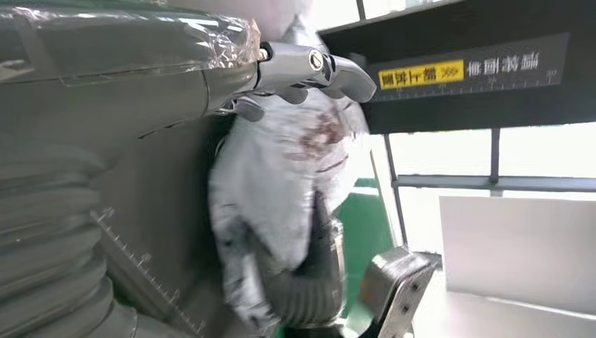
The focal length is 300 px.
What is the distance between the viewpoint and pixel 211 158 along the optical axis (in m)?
0.312

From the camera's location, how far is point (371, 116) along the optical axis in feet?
1.390

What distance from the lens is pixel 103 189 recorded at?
21.6 cm
